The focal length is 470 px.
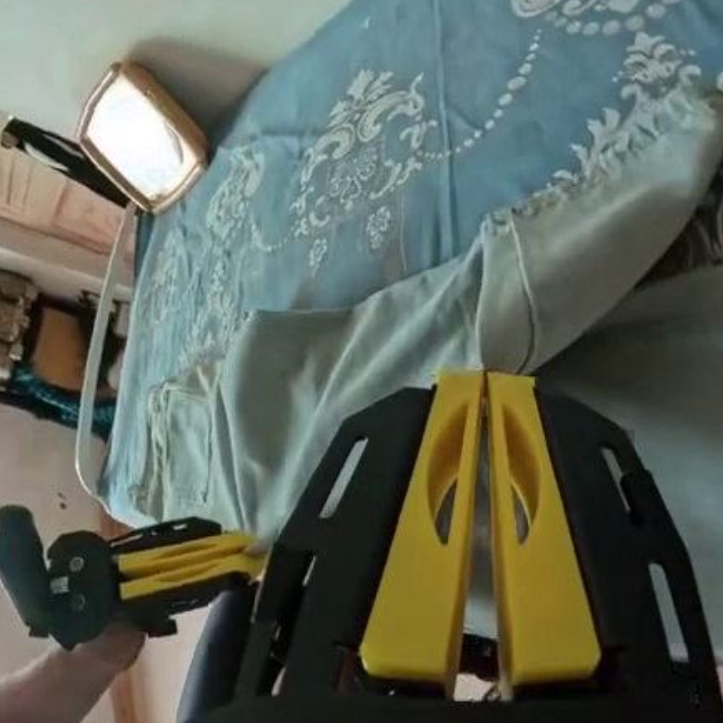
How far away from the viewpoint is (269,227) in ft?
2.724

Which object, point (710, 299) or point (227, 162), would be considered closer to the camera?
point (710, 299)

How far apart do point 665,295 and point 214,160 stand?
47.88 inches

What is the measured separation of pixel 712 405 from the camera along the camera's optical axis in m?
0.244

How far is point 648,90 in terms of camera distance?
33.0 centimetres

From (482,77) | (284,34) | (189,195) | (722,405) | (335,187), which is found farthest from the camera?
(189,195)

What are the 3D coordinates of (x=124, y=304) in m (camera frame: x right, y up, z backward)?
(-1.446, 0.349, -2.726)

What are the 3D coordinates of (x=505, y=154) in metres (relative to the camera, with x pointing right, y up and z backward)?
(0.139, 0.216, -0.444)

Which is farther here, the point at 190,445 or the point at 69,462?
the point at 69,462

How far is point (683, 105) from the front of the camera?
29.2 cm

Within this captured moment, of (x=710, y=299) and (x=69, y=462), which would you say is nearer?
(x=710, y=299)

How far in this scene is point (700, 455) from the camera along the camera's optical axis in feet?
0.792

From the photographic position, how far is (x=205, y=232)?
110.9 centimetres

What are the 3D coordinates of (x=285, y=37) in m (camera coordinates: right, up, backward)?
(-0.220, 0.758, -0.987)

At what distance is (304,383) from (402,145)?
32.9 centimetres

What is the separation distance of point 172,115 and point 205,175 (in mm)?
192

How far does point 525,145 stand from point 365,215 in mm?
238

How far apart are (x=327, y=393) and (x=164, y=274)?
987mm

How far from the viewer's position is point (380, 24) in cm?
73.0

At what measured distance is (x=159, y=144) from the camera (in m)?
1.250

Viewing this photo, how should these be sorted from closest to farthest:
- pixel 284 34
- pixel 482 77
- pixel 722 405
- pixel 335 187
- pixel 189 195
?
pixel 722 405, pixel 482 77, pixel 335 187, pixel 284 34, pixel 189 195

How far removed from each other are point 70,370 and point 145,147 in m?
1.924

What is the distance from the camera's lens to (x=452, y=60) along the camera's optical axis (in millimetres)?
554
